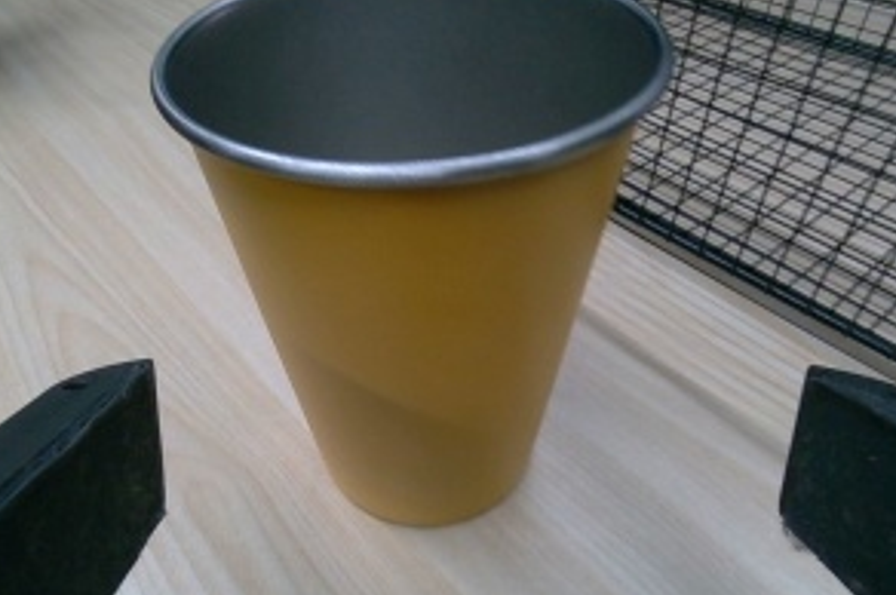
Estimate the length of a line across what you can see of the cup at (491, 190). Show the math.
Actual size ≈ 6.8 cm
Opposite edges: (259, 300), (634, 123)
Size in the image = √((634 − 259)² + (300 − 123)²) = 415 px
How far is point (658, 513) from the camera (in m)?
0.17
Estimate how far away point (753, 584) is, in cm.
15.8
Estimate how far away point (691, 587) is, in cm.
15.8
